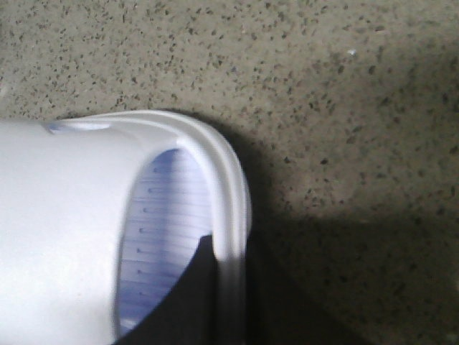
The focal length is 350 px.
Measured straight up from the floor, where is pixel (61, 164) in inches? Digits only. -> 1.3
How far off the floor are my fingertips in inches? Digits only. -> 0.9
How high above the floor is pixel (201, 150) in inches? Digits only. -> 1.1
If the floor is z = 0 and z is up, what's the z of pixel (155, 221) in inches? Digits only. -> 0.6
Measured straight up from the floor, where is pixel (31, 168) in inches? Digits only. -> 1.4
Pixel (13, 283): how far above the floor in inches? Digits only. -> 1.7
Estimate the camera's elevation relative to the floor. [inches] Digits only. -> 5.1
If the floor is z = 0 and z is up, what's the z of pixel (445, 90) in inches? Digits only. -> 0.0
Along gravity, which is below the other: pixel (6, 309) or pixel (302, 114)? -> pixel (302, 114)
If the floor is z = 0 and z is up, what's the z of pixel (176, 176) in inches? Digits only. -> 0.7
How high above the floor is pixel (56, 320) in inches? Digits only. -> 1.5
